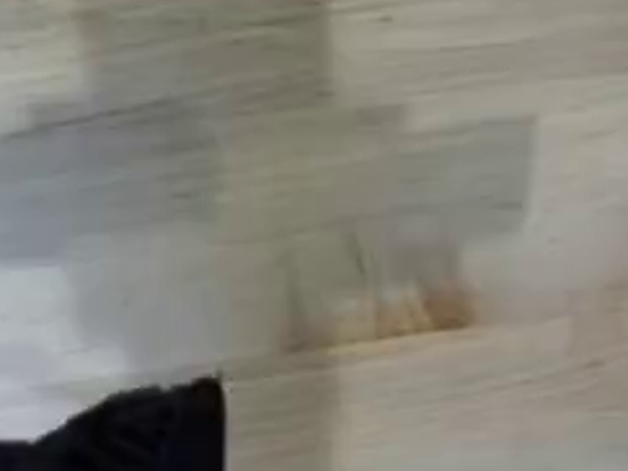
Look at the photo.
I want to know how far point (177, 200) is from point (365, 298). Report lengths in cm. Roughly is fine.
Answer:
8
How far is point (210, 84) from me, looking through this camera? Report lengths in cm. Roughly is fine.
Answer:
32
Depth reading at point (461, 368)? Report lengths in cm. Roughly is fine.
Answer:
38
